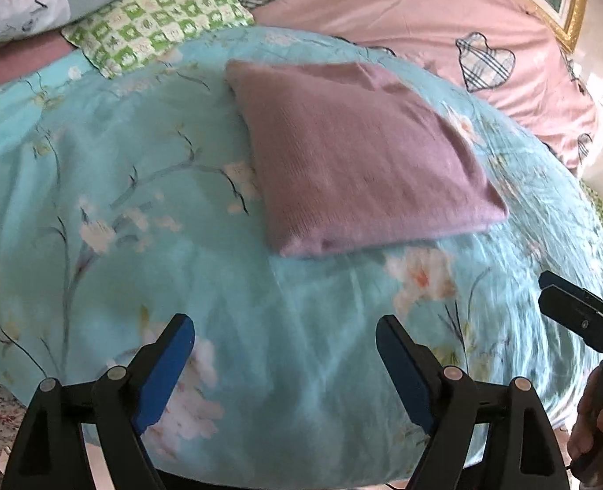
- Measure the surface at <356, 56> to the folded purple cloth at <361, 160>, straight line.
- 17.3 in
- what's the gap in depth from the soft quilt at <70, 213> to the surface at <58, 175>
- 0.8 in
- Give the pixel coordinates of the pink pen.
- no pink pen in this image
